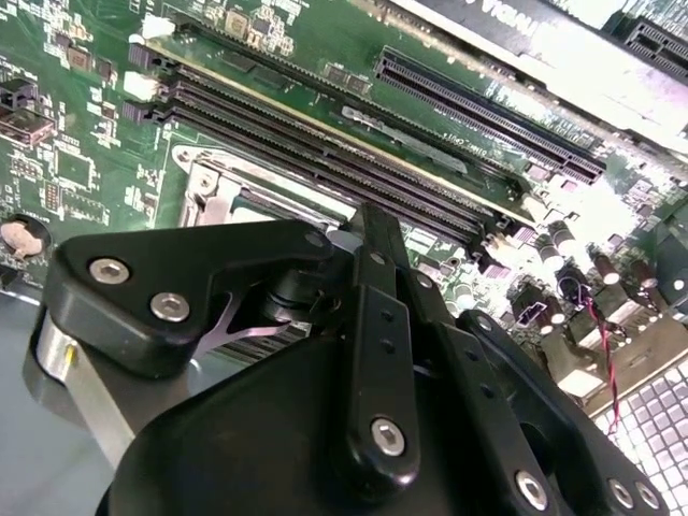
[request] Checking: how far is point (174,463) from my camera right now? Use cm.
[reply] 5.4
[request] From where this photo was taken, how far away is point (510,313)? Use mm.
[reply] 210
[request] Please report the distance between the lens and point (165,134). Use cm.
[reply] 17.4
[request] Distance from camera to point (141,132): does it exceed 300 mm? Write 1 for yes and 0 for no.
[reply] 0
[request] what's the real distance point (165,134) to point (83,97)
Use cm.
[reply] 3.4
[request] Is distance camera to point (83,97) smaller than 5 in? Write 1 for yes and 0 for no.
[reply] 0
